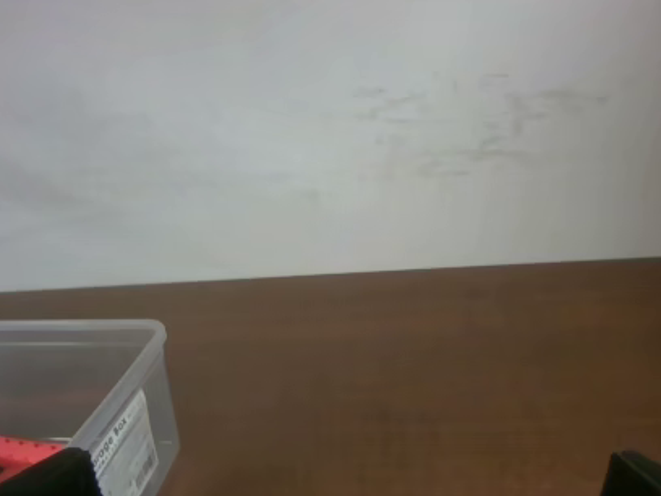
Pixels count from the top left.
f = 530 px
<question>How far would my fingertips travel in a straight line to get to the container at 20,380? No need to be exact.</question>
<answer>Distance is 37 cm.</answer>
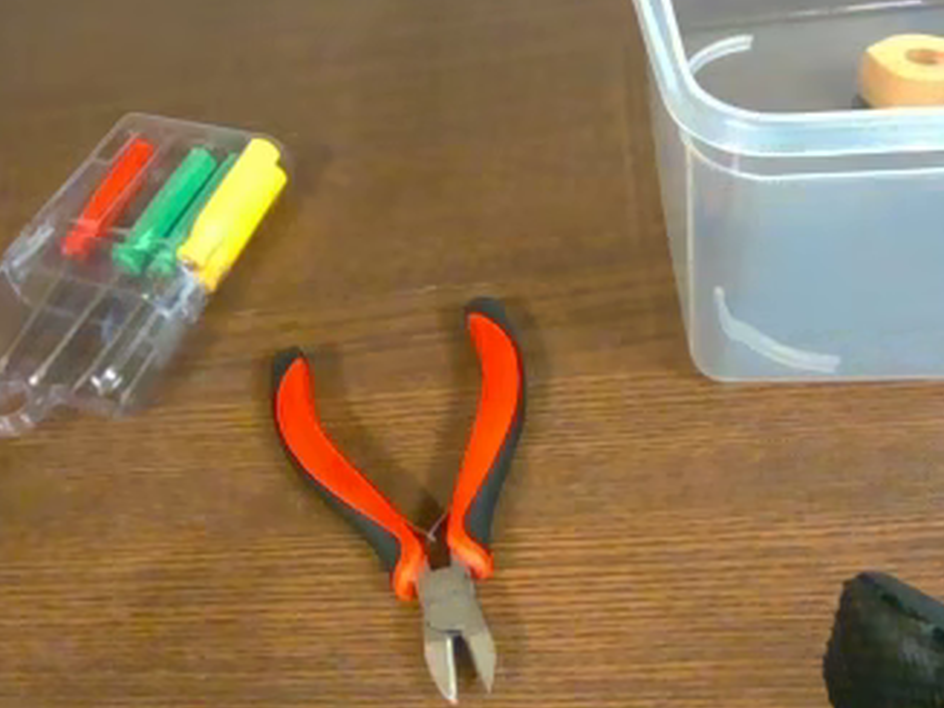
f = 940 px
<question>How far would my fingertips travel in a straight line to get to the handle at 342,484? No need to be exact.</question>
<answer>Distance is 15 cm.</answer>
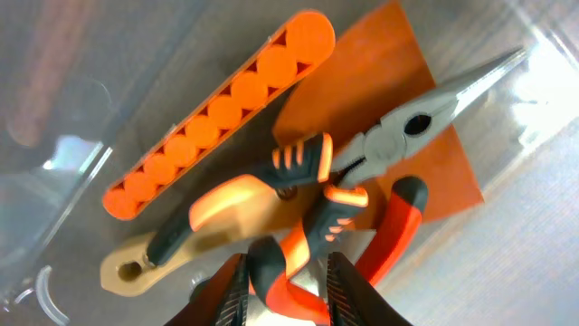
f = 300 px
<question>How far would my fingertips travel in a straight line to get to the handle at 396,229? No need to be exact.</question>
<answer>Distance is 5 cm.</answer>
